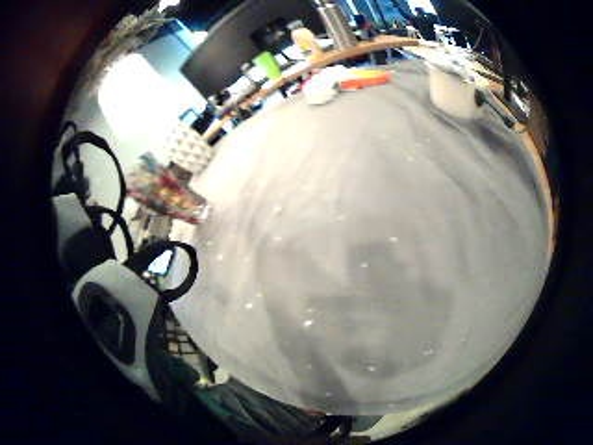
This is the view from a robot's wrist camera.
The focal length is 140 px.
[request] What depth does the camera see the surface at 427,225 at? Tell me briefly.
[reply] Close to 11.7 centimetres.
[request] Depth check: which is nearer the camera, the surface at 301,208 or the surface at 343,227? Tell me briefly.
[reply] It's the surface at 343,227.
[request] Is the surface at 202,262 at a shallower depth than the surface at 291,117? Write 1 for yes and 0 for no.
[reply] 1
[request] What's the distance to the surface at 410,266 from the camera position? Tell me briefly.
[reply] Roughly 11.0 centimetres.
[request] Is the separation between the surface at 327,152 and the camera under 9.6 centimetres? Write 1 for yes and 0 for no.
[reply] 0
[request] I'd like to know the distance between the surface at 291,117 and the surface at 427,225. Tell me briefly.
[reply] Estimated: 39.6 centimetres.
[request] How far is the surface at 202,262 to the surface at 301,208? Tell me briefly.
[reply] They're about 24.2 centimetres apart.
